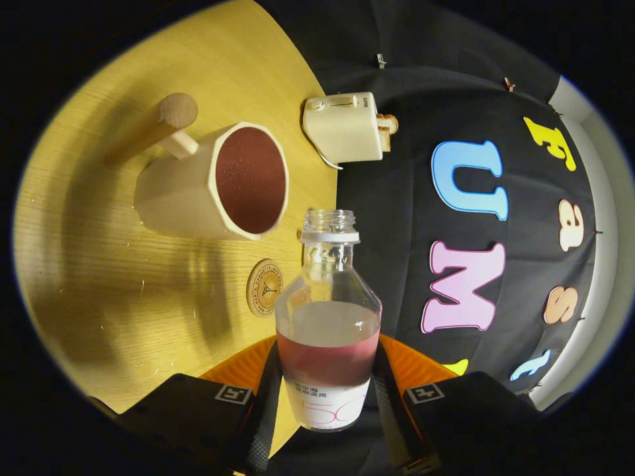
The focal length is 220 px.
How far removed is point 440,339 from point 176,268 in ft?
2.643

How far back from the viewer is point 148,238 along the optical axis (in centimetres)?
14.5

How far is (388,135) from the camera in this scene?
0.434 meters

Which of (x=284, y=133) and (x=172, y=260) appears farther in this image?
(x=284, y=133)

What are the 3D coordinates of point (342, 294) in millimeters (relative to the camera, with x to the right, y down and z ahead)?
(12, 32, 102)

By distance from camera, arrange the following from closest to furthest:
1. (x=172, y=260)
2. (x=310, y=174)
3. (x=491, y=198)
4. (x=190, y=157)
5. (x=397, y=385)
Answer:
(x=397, y=385) < (x=190, y=157) < (x=172, y=260) < (x=310, y=174) < (x=491, y=198)

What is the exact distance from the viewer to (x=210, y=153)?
86 millimetres

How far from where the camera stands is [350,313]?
3.83 inches

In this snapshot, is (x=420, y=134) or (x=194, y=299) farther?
(x=420, y=134)

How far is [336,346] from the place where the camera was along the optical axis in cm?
9.1

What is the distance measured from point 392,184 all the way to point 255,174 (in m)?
0.606

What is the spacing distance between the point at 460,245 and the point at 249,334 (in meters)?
0.653

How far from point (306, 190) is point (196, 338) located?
0.372m

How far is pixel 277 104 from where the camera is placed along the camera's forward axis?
334mm

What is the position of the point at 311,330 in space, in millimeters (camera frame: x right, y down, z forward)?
(-4, 51, 95)

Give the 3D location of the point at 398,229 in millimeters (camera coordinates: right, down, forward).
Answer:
(254, -32, 648)

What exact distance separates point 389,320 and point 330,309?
2.180 feet

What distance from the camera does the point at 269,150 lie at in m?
0.132

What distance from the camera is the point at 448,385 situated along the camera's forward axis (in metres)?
0.056

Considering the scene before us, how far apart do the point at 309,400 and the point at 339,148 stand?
0.515 m

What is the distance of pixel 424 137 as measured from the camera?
628 millimetres

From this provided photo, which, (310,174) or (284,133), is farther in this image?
(310,174)

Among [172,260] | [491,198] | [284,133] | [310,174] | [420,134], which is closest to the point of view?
[172,260]
